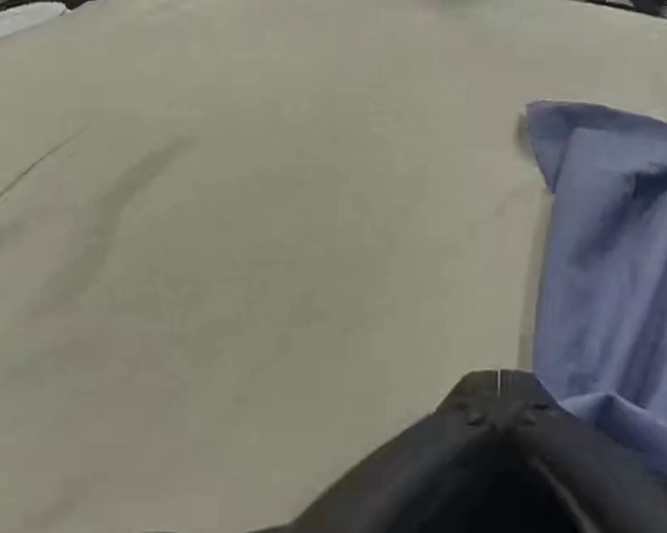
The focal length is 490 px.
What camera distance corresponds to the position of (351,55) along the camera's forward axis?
1.752ft

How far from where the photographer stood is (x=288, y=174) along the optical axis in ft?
1.13

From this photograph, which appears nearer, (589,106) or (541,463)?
(541,463)

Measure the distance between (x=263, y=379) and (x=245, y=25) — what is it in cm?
57.1

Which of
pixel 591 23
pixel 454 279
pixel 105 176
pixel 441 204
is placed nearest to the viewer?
pixel 454 279

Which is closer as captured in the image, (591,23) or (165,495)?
(165,495)

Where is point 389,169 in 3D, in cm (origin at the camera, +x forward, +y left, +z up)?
(34.4, -3.8, 6.8)

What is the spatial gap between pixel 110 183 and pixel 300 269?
0.574 feet

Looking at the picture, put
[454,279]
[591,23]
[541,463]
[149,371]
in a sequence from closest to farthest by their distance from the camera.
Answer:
1. [541,463]
2. [149,371]
3. [454,279]
4. [591,23]

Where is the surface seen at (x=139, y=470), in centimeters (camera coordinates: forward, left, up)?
(19.0, 8.3, -8.4)

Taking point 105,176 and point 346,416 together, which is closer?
point 346,416

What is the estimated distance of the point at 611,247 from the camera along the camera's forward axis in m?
0.25

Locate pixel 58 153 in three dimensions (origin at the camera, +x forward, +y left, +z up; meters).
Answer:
(0.385, 0.240, 0.080)

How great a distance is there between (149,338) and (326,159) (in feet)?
0.61

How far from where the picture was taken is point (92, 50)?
1.965ft

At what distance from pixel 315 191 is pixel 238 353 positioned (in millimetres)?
134

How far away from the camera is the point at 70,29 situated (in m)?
0.71

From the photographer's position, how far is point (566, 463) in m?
0.08

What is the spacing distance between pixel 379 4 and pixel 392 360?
0.68 m

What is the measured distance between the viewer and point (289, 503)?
179 millimetres

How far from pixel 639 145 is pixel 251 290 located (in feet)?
0.98

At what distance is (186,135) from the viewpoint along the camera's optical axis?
0.40 meters

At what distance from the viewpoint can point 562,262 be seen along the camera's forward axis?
24.8cm
